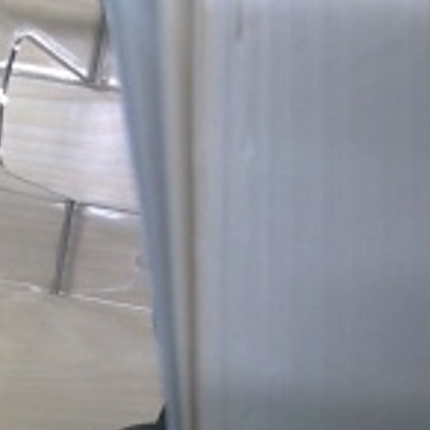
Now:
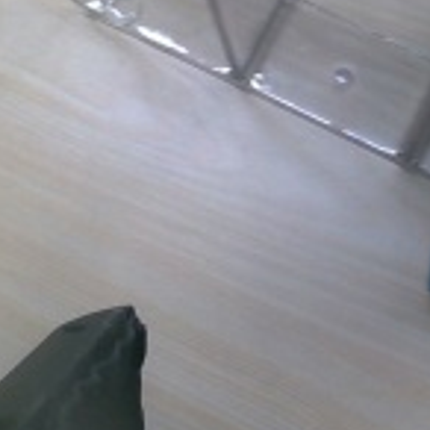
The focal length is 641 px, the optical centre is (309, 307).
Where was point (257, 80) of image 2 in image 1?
[82, 277]
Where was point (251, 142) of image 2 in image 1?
[96, 332]
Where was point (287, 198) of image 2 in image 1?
[143, 369]
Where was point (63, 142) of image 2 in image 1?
out of view
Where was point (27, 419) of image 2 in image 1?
on the gripper
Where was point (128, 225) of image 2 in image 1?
out of view
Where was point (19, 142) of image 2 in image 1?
out of view
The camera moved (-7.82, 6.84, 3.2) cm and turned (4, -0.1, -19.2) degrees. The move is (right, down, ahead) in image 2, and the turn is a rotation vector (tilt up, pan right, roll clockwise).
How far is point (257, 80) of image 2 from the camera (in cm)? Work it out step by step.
Match in image 1: (82, 277)
Lens distortion: small
Corrected for the turn = (82, 277) rotated by (-4, 0.1, 19.2) degrees = (99, 249)
Disparity in y = 249 - 80 = 169 px
Pixels from centre = 249 - 307 = -58 px
Depth = (focal length * move down - pixels from centre * move ahead) / disparity = (641 * 6.84 - (-58) * 3.2) / 169 = (4384.44 - (-185.6)) / 169 = 4570.04 / 169 = 27.0 cm
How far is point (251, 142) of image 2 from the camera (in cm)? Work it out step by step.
Match in image 1: (96, 332)
Lens distortion: small
Corrected for the turn = (96, 332) rotated by (-4, 0.1, 19.2) degrees = (93, 305)
Disparity in y = 305 - 142 = 163 px
Pixels from centre = 305 - 307 = -2 px
Depth = (focal length * move down - pixels from centre * move ahead) / disparity = (641 * 6.84 - (-2) * 3.2) / 163 = (4384.44 - (-6.4)) / 163 = 4390.84 / 163 = 26.9 cm
